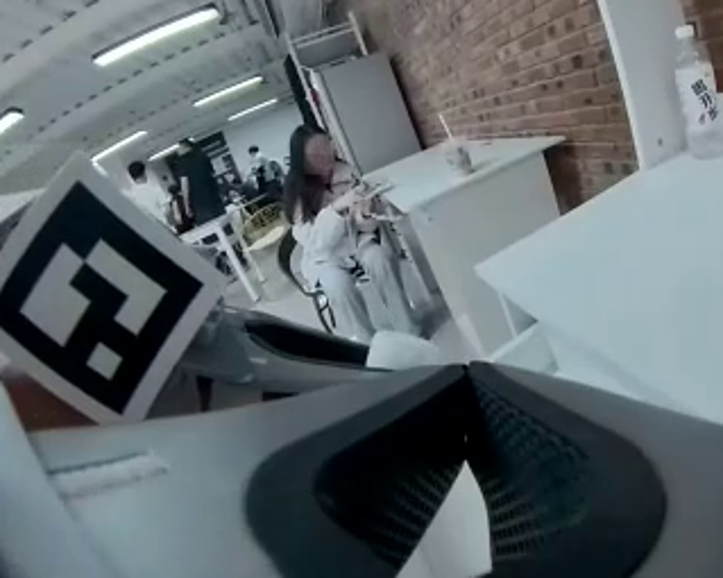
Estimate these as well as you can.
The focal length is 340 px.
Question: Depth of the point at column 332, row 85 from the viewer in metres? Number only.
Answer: 2.033

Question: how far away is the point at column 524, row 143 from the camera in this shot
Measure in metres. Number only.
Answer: 0.985

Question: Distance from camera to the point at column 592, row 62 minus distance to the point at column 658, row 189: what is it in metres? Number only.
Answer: 0.279

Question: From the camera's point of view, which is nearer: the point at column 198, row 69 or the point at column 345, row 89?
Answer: point at column 345, row 89

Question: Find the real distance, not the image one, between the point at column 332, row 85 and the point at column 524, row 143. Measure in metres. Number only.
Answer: 1.552

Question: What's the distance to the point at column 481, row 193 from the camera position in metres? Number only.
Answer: 0.926

